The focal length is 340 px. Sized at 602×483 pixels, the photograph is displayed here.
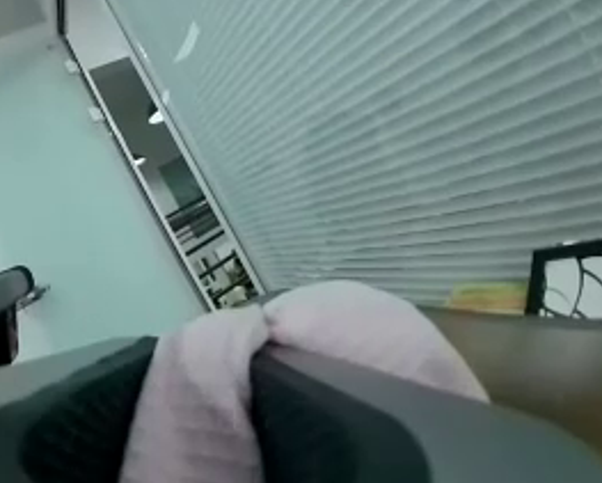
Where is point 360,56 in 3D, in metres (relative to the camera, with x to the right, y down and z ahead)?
(0.102, -0.274, 0.489)

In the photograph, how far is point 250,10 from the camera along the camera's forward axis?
561 mm

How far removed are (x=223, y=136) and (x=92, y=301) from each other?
1.406 m

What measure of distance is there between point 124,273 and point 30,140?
96.6 cm

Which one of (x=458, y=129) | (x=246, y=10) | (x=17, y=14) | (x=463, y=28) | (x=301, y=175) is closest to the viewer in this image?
(x=463, y=28)

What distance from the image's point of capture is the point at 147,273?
1.881 metres

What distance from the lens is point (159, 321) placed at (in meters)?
1.915

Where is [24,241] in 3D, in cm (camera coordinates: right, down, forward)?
(-147.3, 6.4, 149.5)

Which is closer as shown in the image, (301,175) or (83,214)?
(301,175)

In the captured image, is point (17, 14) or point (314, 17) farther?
point (17, 14)

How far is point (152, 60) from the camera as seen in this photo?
0.896 metres

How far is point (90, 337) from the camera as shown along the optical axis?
1695 mm

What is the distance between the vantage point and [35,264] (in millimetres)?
1531

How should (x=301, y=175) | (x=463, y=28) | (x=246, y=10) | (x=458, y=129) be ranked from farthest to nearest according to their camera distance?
(x=301, y=175), (x=246, y=10), (x=458, y=129), (x=463, y=28)

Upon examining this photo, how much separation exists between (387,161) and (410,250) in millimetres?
173

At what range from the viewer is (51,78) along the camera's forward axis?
155.8 centimetres

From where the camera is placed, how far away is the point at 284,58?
584 millimetres

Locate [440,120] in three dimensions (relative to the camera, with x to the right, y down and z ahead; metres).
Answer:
(0.201, -0.160, 0.471)

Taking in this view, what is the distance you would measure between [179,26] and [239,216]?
577mm

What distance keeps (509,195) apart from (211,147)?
2.448 ft

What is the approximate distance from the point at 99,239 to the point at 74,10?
140.6 centimetres

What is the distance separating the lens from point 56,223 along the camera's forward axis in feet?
5.230

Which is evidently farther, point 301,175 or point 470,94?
point 301,175
